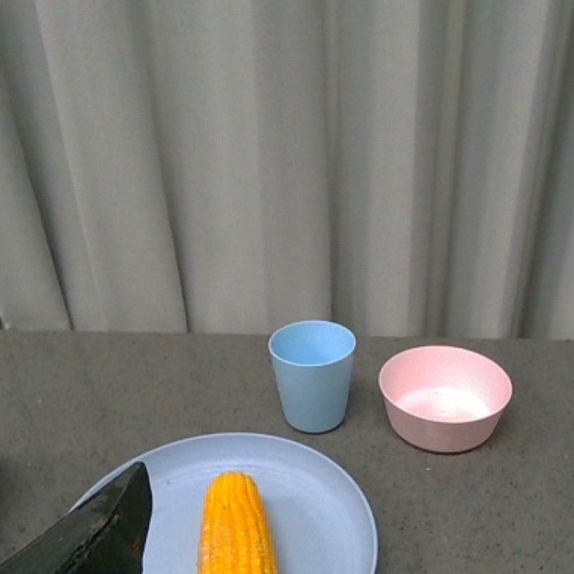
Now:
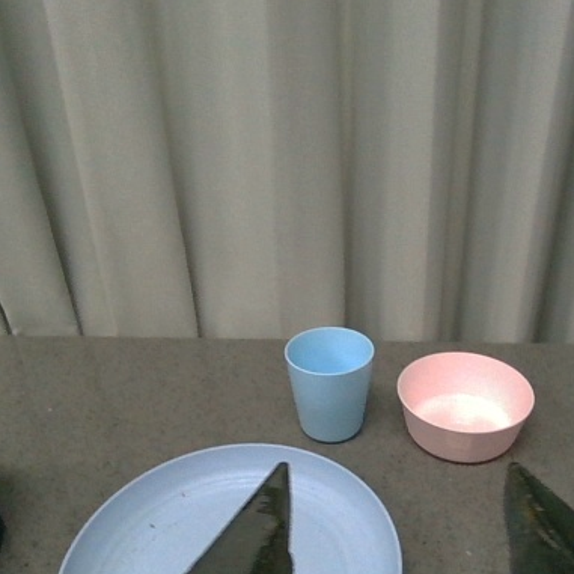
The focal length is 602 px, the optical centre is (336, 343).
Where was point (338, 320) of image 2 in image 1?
[324, 315]
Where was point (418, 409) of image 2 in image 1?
[399, 400]
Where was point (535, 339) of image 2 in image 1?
[519, 335]
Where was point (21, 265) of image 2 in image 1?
[12, 260]
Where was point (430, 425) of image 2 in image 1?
[411, 416]
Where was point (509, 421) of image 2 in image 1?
[488, 412]
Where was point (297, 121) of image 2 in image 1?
[283, 119]
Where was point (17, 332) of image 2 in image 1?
[9, 326]
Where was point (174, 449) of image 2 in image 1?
[160, 439]
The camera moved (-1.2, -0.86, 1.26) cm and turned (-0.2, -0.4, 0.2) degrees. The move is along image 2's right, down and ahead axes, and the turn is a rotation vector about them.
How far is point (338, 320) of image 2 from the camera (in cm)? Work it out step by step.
Same point in image 1: (324, 315)
Lens distortion: small
With the camera's turn undone = (324, 315) rotated by (0.2, 0.4, -0.2) degrees = (328, 313)
Shift in x = 328 - 338 = -10 px
Pixels from centre = 328 - 336 = -8 px
Depth = (focal length * move right - pixels from centre * move ahead) / shift = (602 * (-1.2) - (-8) * 1.26) / (-10) = (-722.4 - (-10.08)) / (-10) = -712.32 / (-10) = 71.2 cm
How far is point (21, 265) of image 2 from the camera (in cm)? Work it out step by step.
Same point in image 1: (12, 260)
Lens distortion: small
With the camera's turn undone = (12, 260) rotated by (0.2, 0.4, -0.2) degrees = (17, 259)
Shift in y = 259 - 265 = -6 px, too small to triangulate
Depth: about 66.2 cm
